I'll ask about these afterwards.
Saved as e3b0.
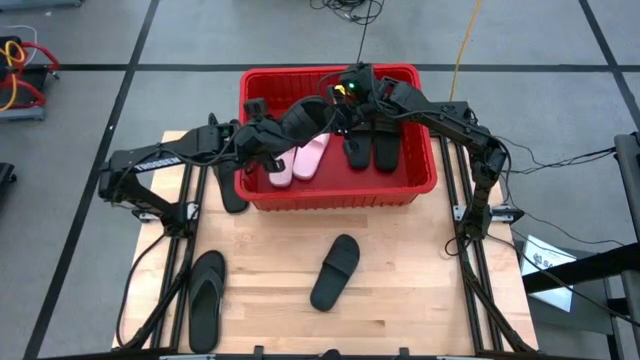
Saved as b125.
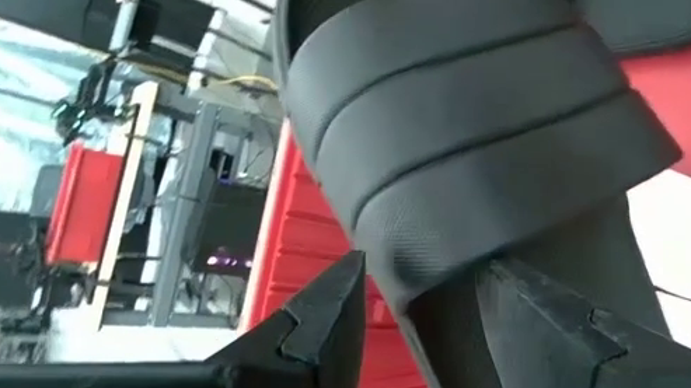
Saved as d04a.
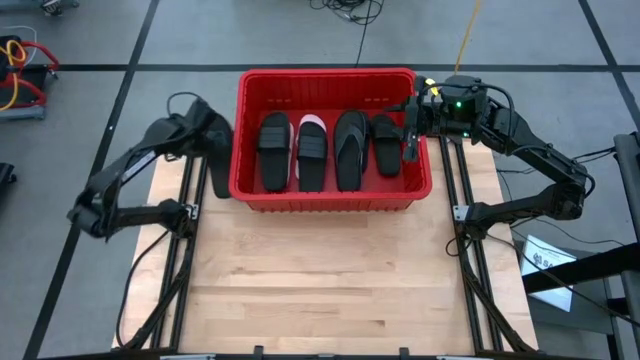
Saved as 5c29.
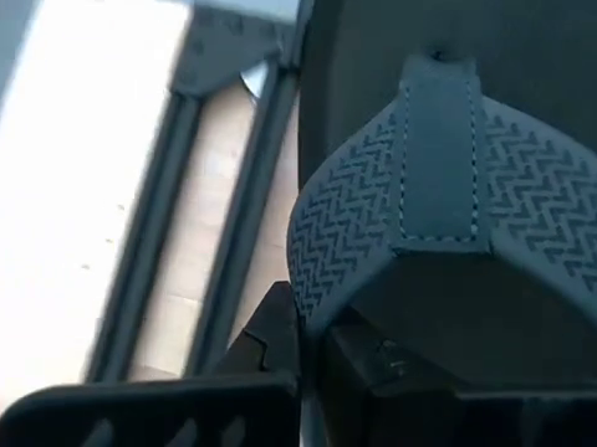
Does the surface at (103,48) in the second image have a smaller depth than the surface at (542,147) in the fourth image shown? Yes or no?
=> no
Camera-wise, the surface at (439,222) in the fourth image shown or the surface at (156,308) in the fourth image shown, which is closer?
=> surface at (439,222) in the fourth image shown
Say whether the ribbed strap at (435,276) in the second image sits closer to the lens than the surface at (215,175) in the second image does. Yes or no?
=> yes
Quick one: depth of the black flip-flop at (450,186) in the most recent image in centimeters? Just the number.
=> 8
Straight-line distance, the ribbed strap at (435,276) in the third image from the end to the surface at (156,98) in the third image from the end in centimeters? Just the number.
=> 252
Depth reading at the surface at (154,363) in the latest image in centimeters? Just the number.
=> 24
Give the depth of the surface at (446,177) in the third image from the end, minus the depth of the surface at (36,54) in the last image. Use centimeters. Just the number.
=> -15
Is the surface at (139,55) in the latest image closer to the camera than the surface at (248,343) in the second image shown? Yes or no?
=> no
